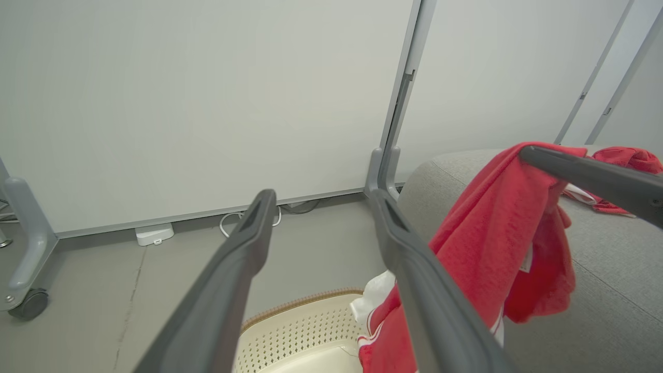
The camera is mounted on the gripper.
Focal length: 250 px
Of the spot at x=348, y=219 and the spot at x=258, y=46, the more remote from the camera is the spot at x=348, y=219.
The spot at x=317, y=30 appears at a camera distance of 0.62 metres.
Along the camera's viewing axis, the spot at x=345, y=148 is 0.83 metres out.
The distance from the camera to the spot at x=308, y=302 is 0.45 metres.
